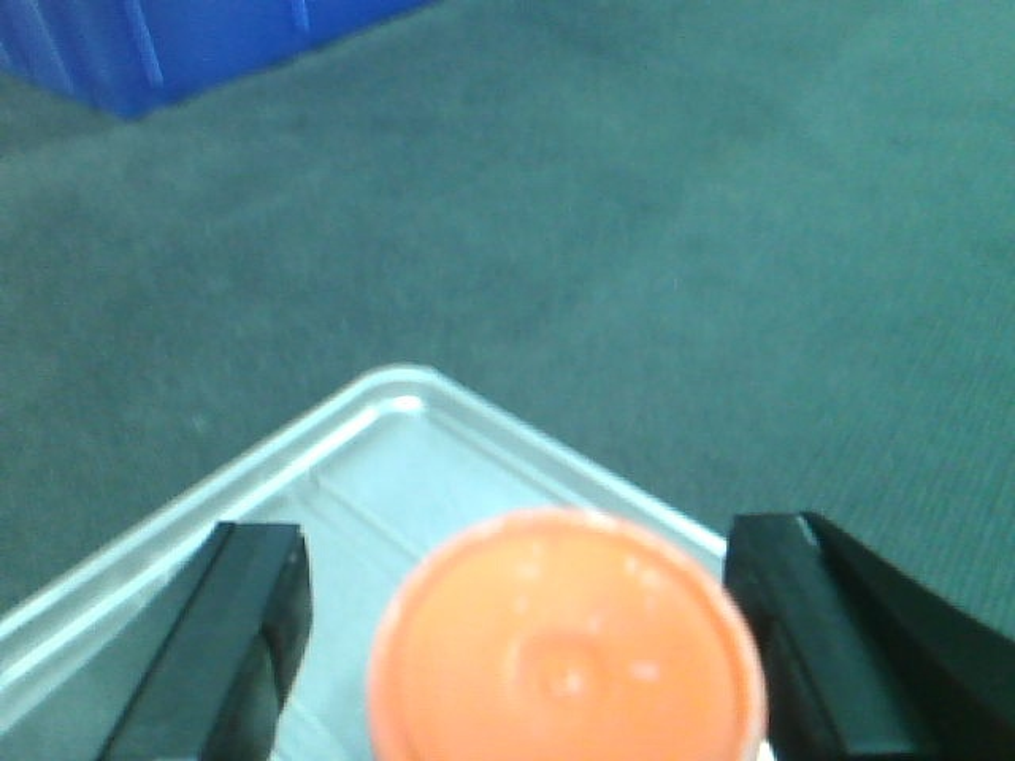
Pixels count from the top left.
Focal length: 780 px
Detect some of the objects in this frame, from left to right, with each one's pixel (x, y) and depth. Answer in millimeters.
blue plastic bin: [126, 57]; 391 mm
silver metal tray: [400, 460]; 216 mm

